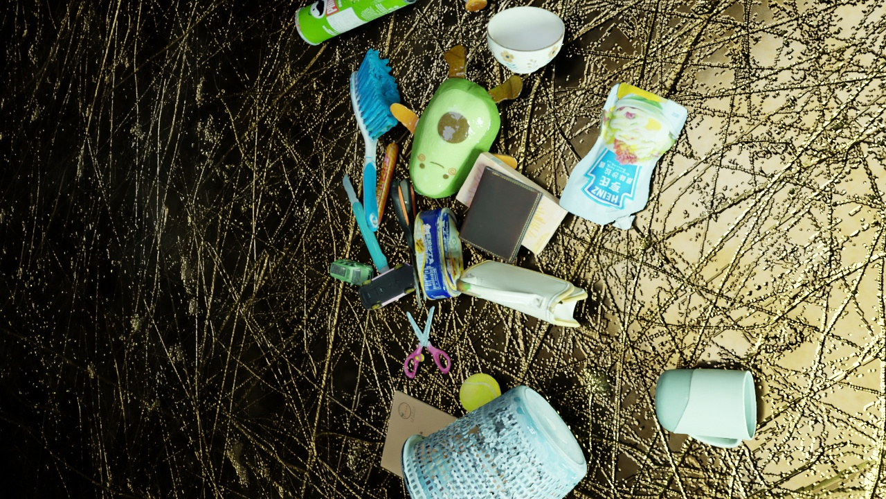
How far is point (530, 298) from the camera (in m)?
0.87
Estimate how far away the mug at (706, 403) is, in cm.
80.7
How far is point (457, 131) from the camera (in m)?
0.96
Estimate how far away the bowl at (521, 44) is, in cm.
94.6
